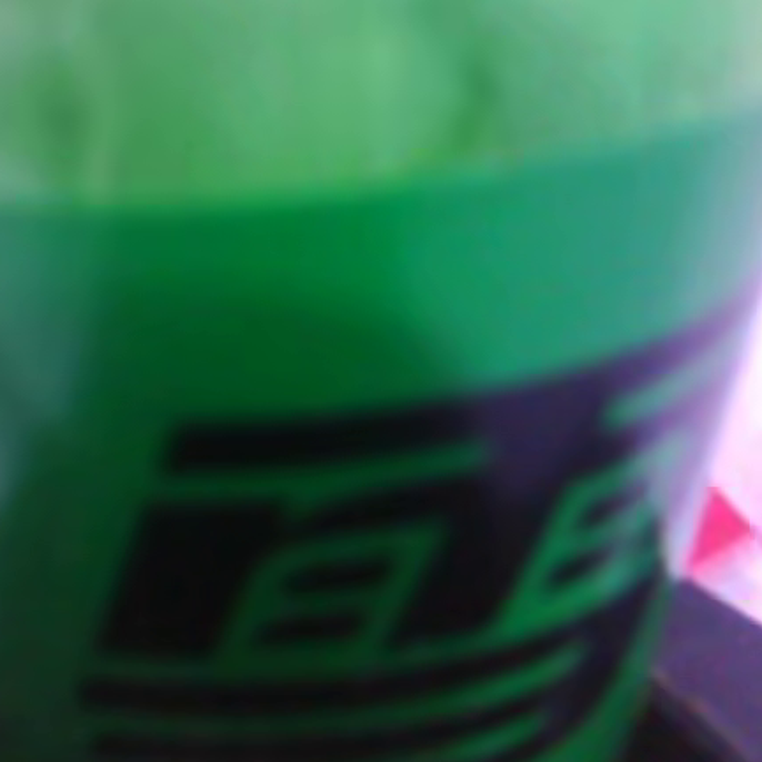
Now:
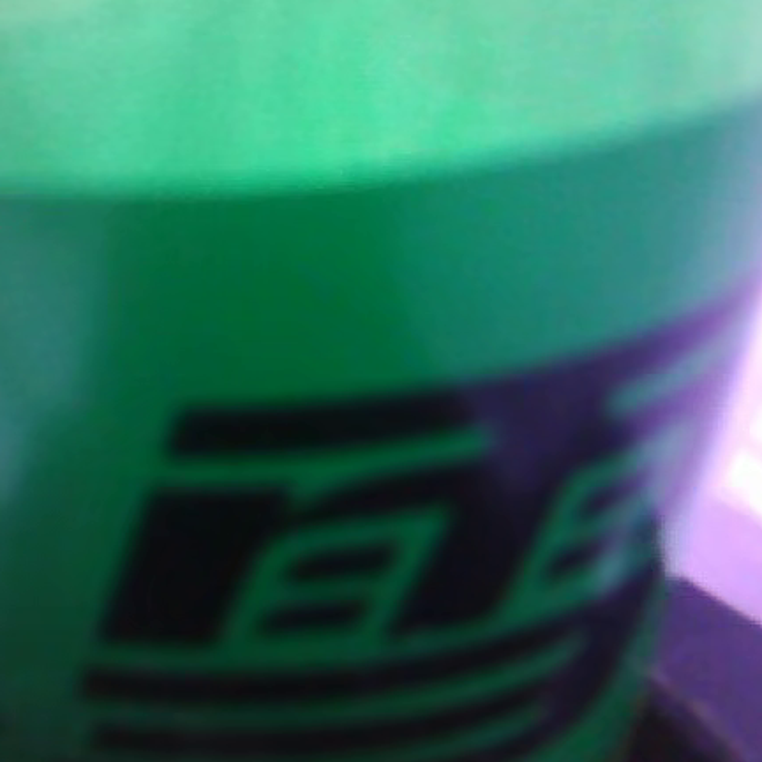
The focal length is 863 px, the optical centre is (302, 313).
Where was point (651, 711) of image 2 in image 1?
on the gripper
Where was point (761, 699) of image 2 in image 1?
on the gripper
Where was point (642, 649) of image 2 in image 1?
on the gripper
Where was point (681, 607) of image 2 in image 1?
on the gripper
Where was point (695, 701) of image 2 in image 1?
on the gripper
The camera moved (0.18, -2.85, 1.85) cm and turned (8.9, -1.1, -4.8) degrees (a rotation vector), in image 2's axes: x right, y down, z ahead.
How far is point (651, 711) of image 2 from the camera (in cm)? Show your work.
Same point in image 1: it moves with the camera, so can't triangulate
Depth ≈ 6.0 cm
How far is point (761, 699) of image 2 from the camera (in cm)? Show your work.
Same point in image 1: it moves with the camera, so can't triangulate
Depth ≈ 6.1 cm
